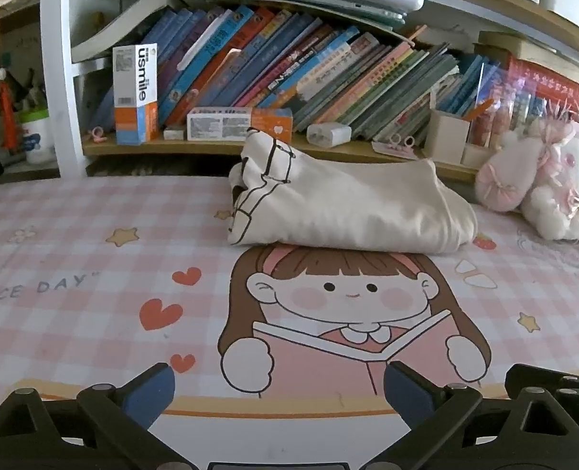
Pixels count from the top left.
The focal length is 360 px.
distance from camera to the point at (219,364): 216 millimeters
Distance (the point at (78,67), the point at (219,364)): 455 millimeters
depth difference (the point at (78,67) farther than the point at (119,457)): 353 millimeters
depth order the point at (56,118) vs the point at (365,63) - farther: The point at (365,63)
